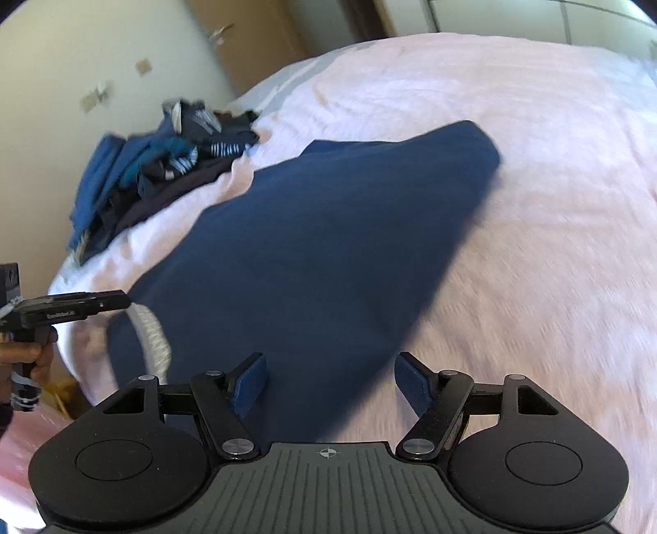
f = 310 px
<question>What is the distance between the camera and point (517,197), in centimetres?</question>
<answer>Estimated at 22.5cm.</answer>
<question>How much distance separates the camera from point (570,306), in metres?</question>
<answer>Estimated at 0.146m.</answer>
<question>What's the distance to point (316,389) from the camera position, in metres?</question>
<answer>It's roughly 0.163m from the lens.</answer>
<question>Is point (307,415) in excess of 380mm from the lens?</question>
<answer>Nope</answer>
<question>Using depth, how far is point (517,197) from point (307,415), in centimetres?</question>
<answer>About 24.1cm, straight-line.</answer>
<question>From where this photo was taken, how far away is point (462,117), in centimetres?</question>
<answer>The depth is 35.8cm.</answer>
